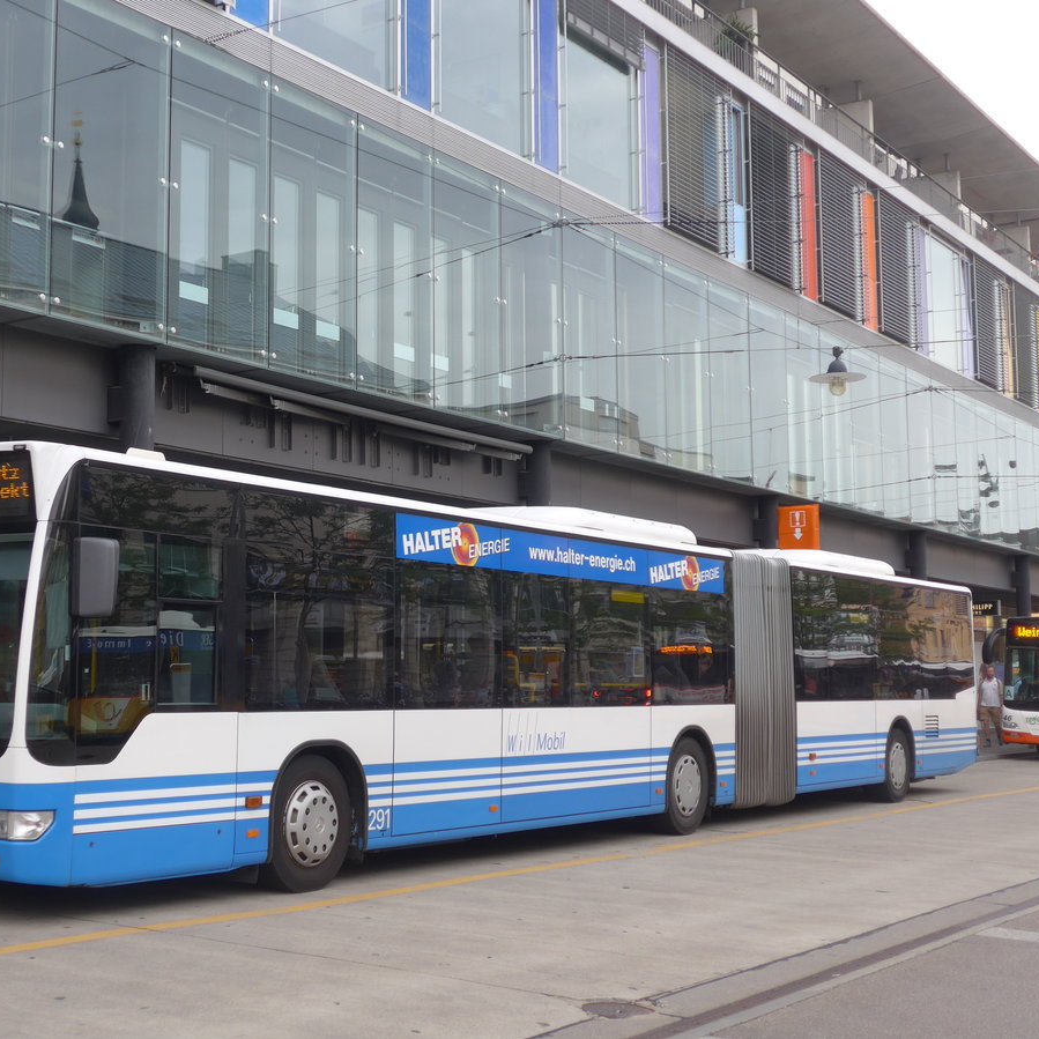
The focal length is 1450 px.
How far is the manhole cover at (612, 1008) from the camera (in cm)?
703.9
